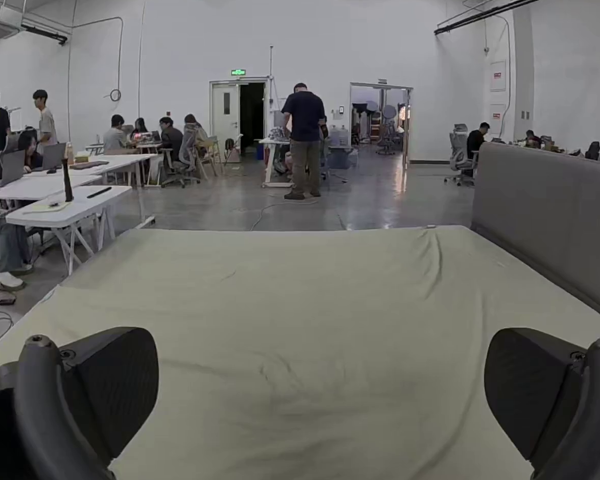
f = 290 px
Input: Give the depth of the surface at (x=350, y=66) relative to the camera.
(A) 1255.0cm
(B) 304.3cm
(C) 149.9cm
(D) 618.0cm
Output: D
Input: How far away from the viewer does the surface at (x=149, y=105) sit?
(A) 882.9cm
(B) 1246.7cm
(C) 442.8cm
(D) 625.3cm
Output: D
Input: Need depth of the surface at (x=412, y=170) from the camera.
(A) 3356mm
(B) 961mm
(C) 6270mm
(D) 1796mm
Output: C
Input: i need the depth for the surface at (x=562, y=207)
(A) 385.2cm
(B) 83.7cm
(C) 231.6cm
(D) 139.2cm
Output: B
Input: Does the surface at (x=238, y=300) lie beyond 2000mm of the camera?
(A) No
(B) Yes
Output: A
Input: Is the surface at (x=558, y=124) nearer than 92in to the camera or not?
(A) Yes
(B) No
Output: B
